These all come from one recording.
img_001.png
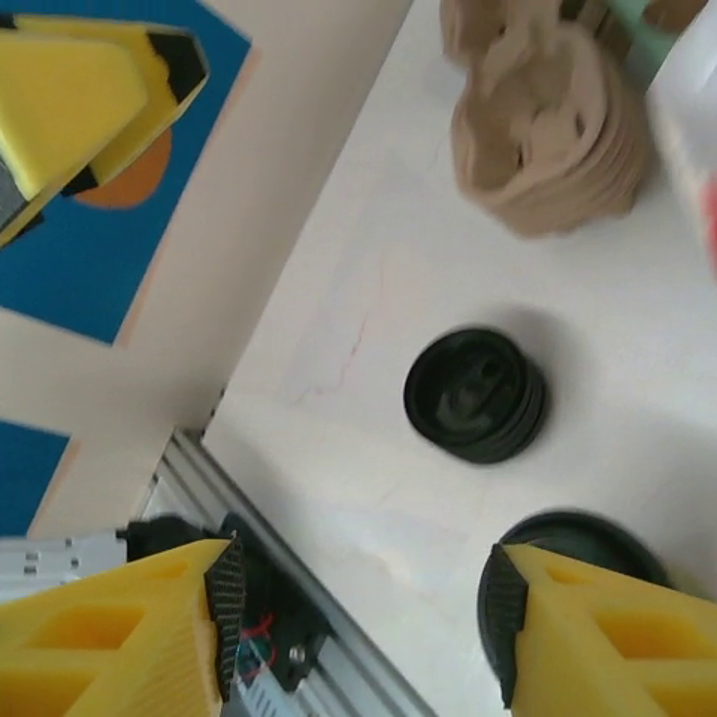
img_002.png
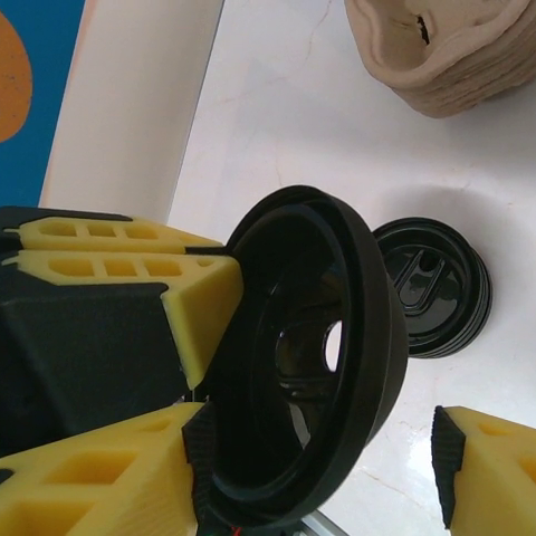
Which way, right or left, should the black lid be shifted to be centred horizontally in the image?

left

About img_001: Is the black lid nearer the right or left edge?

right

